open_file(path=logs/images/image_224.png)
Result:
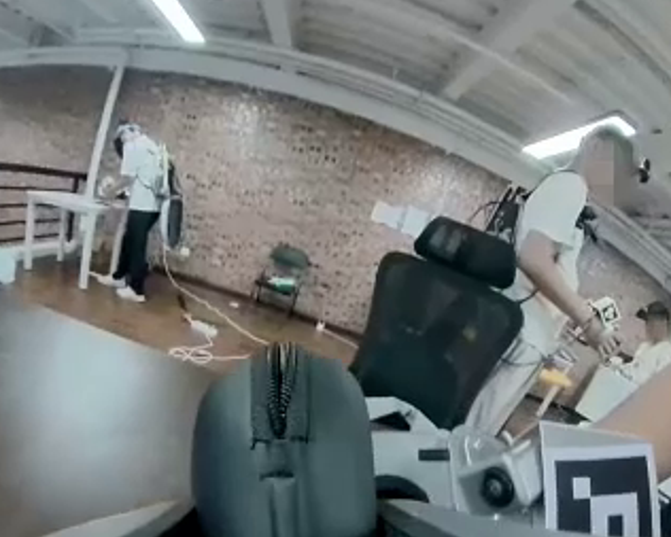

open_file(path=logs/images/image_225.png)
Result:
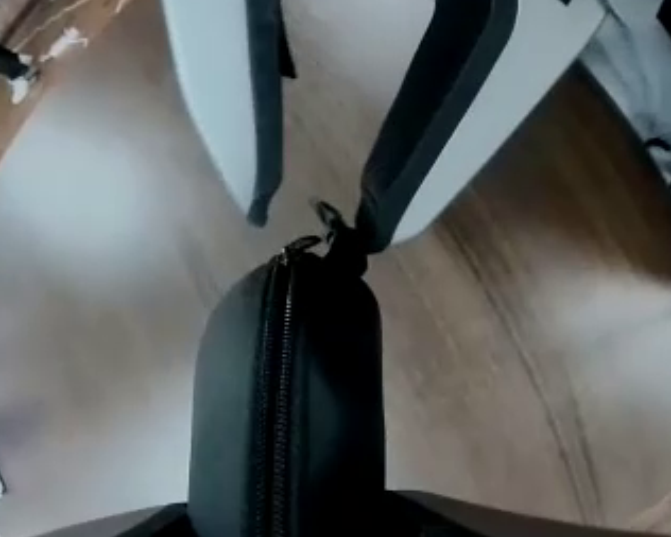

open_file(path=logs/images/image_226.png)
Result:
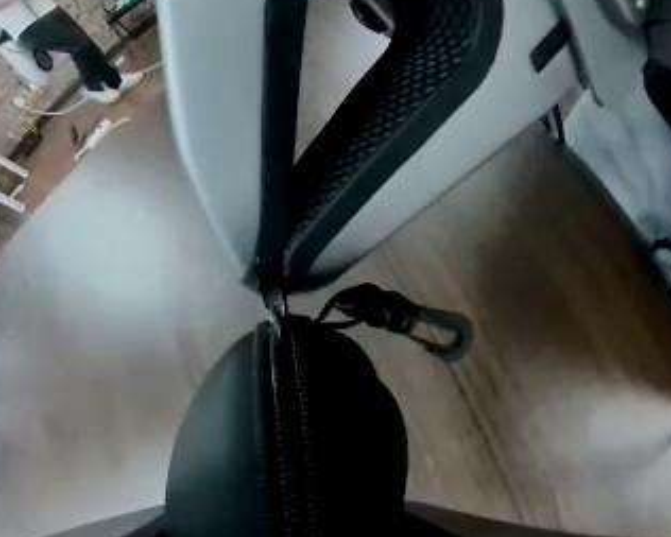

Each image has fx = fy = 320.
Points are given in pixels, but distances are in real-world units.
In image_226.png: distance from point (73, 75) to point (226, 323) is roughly 12 ft
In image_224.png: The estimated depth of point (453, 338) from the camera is 3 ft.
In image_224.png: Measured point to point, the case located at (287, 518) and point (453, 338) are 4 ft apart.
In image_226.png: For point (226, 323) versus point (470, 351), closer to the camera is point (470, 351).
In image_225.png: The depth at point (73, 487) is 1 ft.
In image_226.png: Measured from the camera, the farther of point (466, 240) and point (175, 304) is point (175, 304).
